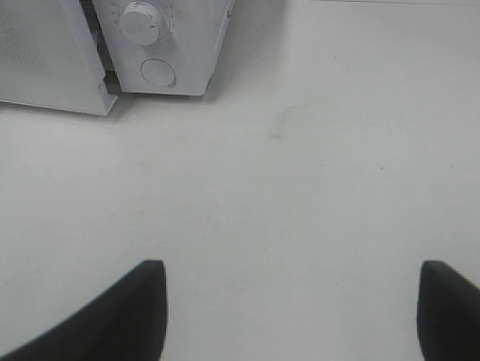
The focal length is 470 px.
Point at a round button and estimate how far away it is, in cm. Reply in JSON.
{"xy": [158, 74], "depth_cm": 50.3}
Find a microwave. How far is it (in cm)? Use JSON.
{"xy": [81, 27], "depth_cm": 45.7}
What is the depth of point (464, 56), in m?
0.610
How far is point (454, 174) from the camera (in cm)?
47.3
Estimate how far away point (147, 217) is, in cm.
43.2
